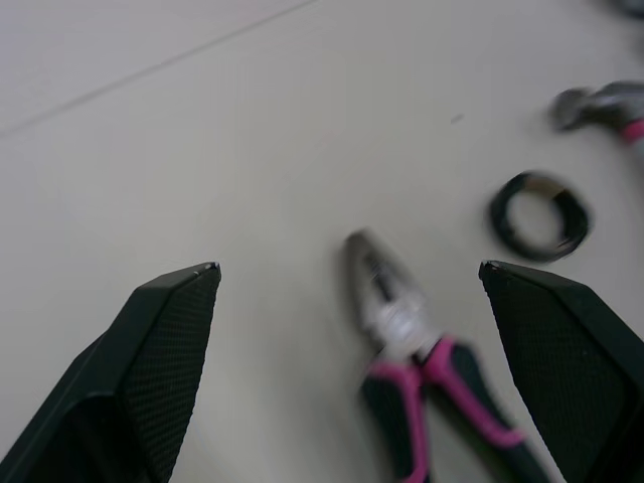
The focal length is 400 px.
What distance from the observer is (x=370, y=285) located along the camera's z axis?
158mm

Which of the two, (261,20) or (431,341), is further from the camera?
(261,20)

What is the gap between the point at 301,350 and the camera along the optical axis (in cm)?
15.5

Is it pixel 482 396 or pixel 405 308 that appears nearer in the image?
pixel 482 396

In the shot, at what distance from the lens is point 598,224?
0.581 ft

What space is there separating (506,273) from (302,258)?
0.095 m

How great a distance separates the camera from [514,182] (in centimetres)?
18.1

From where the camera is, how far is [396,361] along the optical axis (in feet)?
0.456

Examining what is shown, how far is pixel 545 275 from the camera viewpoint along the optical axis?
0.083 metres

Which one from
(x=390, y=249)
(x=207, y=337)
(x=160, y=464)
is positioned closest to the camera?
(x=160, y=464)

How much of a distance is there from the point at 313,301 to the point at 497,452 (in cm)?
8.3

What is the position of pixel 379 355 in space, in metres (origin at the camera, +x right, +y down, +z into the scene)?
(0.023, 0.042, 0.148)

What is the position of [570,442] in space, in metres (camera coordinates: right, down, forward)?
(0.044, 0.034, 0.067)

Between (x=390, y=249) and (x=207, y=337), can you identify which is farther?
(x=390, y=249)

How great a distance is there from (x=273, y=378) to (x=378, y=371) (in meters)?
0.040

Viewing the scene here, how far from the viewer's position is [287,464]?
0.452 ft

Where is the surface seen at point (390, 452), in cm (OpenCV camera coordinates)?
(2.4, 6.9, 13.0)

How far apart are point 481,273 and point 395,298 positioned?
52 millimetres

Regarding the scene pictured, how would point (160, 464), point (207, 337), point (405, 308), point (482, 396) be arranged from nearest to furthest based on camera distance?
point (160, 464)
point (207, 337)
point (482, 396)
point (405, 308)

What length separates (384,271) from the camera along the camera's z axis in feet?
0.514

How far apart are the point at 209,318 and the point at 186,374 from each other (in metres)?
0.019

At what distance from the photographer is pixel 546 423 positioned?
74 mm

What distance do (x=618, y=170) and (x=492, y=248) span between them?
80mm
